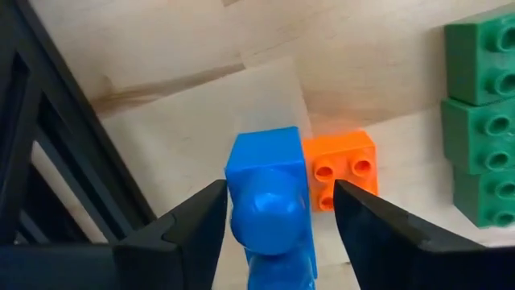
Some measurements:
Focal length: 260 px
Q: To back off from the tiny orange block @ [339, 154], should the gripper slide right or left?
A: left
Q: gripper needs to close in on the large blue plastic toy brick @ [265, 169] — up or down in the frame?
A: up
